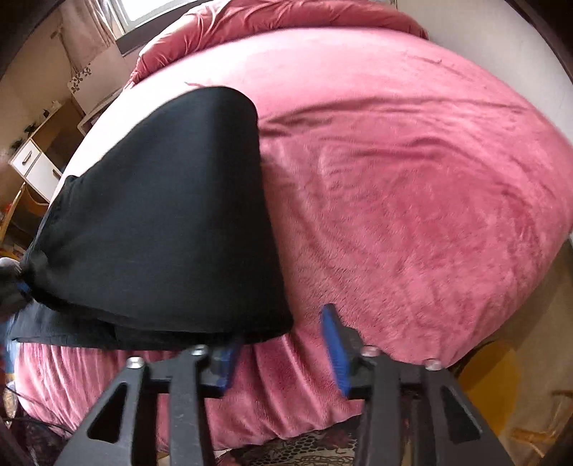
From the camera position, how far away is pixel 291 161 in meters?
0.165

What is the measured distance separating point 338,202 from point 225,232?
8.0 cm

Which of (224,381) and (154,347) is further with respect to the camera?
(154,347)

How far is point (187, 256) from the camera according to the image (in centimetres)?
8.9

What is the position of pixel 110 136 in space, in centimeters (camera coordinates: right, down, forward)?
(-36.7, -24.3, 31.3)

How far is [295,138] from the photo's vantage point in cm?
17.7

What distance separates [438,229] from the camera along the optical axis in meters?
0.121

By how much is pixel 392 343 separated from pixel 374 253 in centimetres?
5.3

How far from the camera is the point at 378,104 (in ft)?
0.623

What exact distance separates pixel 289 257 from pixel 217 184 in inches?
2.31

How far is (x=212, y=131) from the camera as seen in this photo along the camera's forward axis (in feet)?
0.385

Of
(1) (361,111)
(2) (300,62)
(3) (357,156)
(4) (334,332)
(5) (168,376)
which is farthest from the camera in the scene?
(2) (300,62)

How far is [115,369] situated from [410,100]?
418 millimetres

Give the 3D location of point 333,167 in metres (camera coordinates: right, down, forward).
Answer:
(0.038, -0.062, 0.155)

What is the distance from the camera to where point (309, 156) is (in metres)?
0.164

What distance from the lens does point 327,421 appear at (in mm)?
92

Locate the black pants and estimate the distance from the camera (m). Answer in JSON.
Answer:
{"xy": [161, 214], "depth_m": 0.099}
